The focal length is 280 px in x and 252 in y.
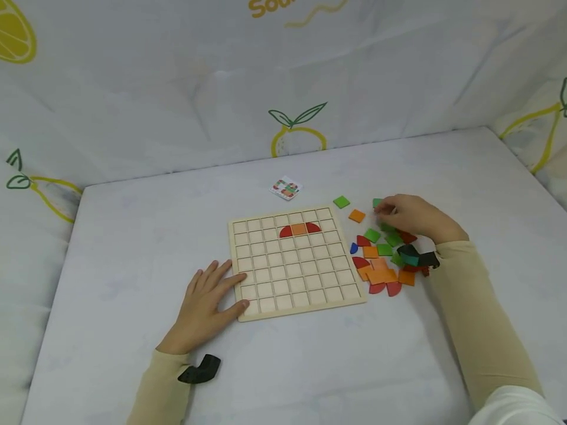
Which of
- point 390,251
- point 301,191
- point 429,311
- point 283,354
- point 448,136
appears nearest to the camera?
point 283,354

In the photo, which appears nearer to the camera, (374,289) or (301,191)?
(374,289)

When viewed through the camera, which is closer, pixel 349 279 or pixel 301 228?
pixel 349 279

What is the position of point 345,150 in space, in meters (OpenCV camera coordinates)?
(0.150, -0.169, 0.683)

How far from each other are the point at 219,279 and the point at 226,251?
68 mm

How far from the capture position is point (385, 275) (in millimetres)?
504

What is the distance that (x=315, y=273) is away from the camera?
0.51 m

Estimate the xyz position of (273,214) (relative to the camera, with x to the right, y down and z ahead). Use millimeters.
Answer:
(-21, 5, 579)

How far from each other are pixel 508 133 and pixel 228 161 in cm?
63.1

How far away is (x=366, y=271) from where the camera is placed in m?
0.51

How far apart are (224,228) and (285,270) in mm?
158

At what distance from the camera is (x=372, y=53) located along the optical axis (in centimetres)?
46.5

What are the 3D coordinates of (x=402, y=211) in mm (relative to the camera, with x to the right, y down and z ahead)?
(192, -2, 460)

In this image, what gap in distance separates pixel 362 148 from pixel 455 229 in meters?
0.33

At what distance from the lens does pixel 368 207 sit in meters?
0.58

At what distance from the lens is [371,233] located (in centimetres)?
54.7

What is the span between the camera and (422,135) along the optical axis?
69.3 centimetres

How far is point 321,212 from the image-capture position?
0.58m

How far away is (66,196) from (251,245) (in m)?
0.45

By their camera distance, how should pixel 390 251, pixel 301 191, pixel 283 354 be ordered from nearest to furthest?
1. pixel 283 354
2. pixel 390 251
3. pixel 301 191

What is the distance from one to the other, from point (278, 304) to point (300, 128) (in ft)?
1.28

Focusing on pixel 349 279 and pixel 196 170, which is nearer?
pixel 349 279

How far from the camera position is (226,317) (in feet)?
1.48
